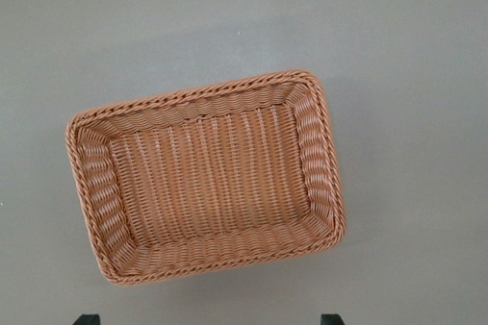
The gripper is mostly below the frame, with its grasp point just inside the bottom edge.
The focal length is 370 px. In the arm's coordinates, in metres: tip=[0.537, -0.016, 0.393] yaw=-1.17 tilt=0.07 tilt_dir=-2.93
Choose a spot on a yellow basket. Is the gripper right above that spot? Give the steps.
Yellow basket: at (216, 177)
Going straight down, the gripper lands at: (231, 183)
Error right in the picture ≈ -0.022 m
Error up in the picture ≈ 0.009 m
Picture right, in the arm's axes = (cos(yaw), sin(yaw)) = (cos(-1.17), sin(-1.17)) = (0.390, -0.921)
Picture up, in the arm's axes = (-sin(yaw), cos(yaw)) = (0.921, 0.390)
Move = error right × picture right + error up × picture up = -0.022 × (0.390, -0.921) + 0.009 × (0.921, 0.390) = (0.000, 0.024) m
Target = tip + move = (0.537, -0.016) + (0.000, 0.024) = (0.537, 0.008) m
Length of the move = √(0.000² + 0.024²) = 0.024 m
Lined up (within 0.02 m)? 0.024 ≥ 0.02, so no
